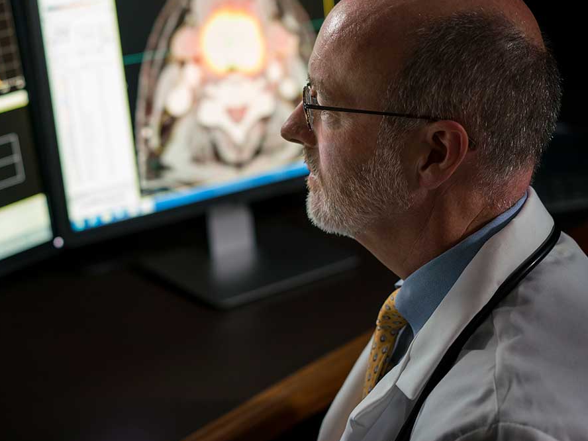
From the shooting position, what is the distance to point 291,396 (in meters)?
1.24

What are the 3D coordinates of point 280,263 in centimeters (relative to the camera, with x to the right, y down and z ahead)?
(-2, 7, 159)

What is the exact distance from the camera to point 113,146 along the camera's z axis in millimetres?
1435

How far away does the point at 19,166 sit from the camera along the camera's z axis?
1342 millimetres

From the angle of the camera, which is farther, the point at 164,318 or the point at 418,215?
the point at 164,318

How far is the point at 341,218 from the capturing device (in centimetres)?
109

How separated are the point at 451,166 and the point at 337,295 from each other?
1.83 ft

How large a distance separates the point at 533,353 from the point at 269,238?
0.87 metres

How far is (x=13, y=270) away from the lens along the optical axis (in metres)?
1.37

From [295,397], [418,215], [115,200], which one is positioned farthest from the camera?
[115,200]

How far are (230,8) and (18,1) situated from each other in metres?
0.33

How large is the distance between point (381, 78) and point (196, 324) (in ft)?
1.95

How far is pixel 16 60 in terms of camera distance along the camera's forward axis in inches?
51.7

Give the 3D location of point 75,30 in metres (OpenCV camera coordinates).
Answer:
(-0.32, -0.28, 1.36)

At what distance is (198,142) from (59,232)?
0.88ft

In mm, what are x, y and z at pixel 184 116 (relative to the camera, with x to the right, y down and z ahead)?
(-173, -164, 1478)

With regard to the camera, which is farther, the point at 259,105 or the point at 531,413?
the point at 259,105

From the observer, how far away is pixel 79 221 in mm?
1429

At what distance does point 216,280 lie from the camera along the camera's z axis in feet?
5.04

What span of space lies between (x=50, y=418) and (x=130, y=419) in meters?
0.11

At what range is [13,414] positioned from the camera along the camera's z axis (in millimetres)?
1216

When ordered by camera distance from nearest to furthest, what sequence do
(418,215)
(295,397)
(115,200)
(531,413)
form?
(531,413), (418,215), (295,397), (115,200)

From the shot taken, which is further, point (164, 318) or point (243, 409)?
point (164, 318)
